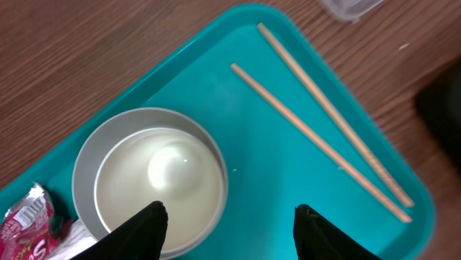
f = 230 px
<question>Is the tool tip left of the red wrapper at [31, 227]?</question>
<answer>Nope.</answer>
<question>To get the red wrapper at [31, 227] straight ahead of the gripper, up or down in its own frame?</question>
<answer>Down.</answer>
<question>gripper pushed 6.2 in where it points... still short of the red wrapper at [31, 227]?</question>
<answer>Nope.</answer>
